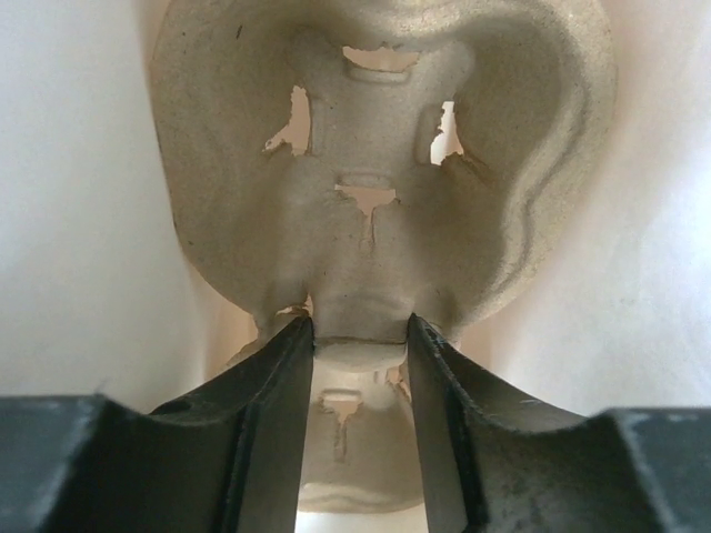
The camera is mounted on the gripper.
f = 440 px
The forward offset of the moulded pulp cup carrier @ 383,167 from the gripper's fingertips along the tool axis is 1.5 in.
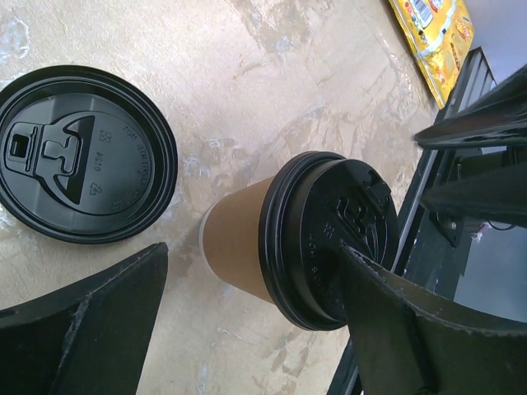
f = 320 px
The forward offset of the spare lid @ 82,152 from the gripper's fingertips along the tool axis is 2.1 in.
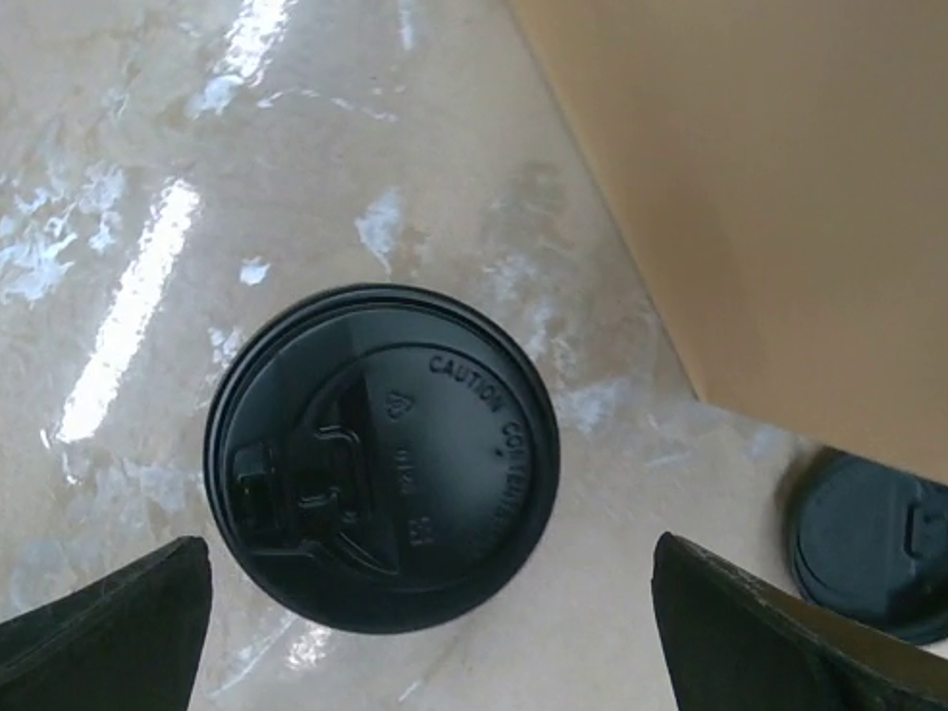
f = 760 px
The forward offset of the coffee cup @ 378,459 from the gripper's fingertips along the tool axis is 1.5 in.
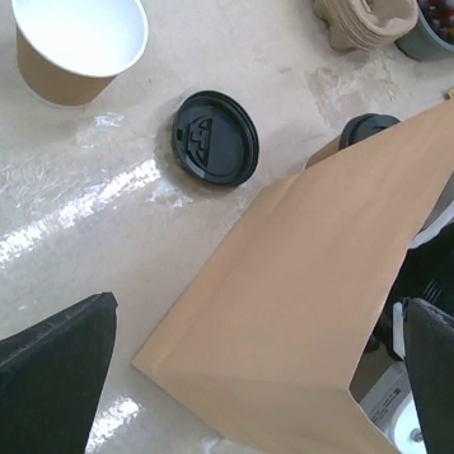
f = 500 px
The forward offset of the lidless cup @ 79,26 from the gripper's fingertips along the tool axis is 9.8 in.
